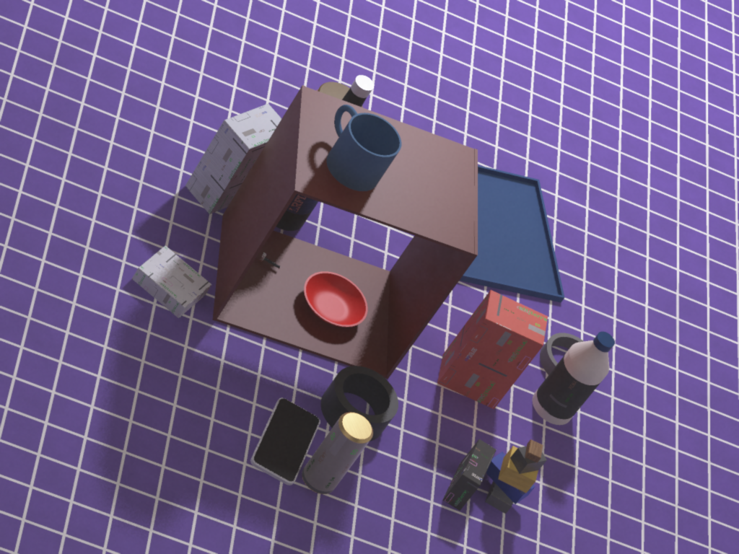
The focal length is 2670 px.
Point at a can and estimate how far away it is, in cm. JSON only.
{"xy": [337, 453], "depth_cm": 373.7}
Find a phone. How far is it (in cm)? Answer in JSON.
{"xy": [285, 441], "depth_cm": 382.9}
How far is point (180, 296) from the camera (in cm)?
389.6
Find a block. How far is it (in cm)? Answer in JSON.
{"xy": [533, 451], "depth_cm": 388.4}
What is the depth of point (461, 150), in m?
3.954
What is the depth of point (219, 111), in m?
4.236
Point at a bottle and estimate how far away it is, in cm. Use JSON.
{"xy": [574, 379], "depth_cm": 404.2}
